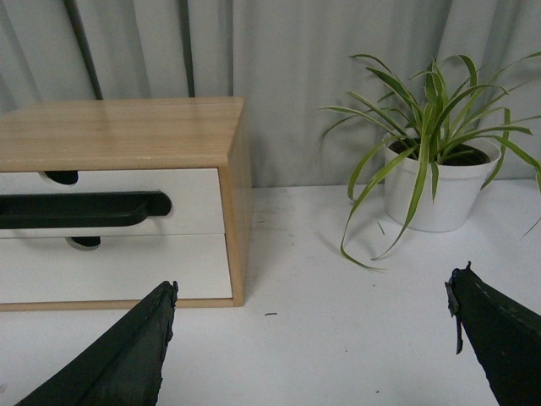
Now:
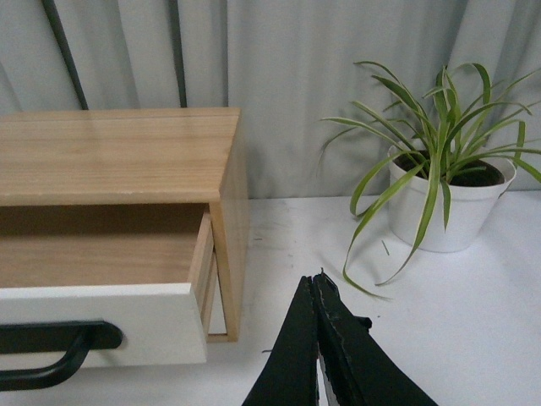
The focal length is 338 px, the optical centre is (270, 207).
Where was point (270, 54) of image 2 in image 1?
[272, 48]
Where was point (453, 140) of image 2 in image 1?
[442, 126]
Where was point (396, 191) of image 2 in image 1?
[388, 172]
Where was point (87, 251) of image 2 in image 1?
hidden
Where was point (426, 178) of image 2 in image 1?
[416, 158]
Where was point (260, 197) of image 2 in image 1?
[263, 186]
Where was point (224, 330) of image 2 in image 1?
[230, 294]
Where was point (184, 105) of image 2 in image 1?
[193, 95]
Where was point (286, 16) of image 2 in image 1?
[286, 13]
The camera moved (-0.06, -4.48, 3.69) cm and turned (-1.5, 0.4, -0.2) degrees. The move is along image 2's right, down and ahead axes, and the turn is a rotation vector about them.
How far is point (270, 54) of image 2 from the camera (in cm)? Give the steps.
Match in image 1: (272, 48)
Lens distortion: small
With the camera's turn undone = (272, 48) rotated by (1.5, -0.4, 0.2) degrees = (270, 37)
Disparity in y = 37 - 54 = -17 px
Pixels from centre = 37 - 207 = -170 px
Depth = (focal length * move down - pixels from centre * move ahead) / disparity = (338 * (-4.48) - (-170) * 3.69) / (-17) = (-1514.24 - (-627.3)) / (-17) = -886.94 / (-17) = 52.2 cm
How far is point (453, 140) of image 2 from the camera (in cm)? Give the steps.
Match in image 1: (442, 126)
Lens distortion: small
With the camera's turn undone = (442, 126) rotated by (1.5, -0.4, 0.2) degrees = (440, 117)
Disparity in y = 117 - 140 = -23 px
Pixels from centre = 117 - 207 = -90 px
Depth = (focal length * move down - pixels from centre * move ahead) / disparity = (338 * (-4.48) - (-90) * 3.69) / (-23) = (-1514.24 - (-332.1)) / (-23) = -1182.14 / (-23) = 51.4 cm
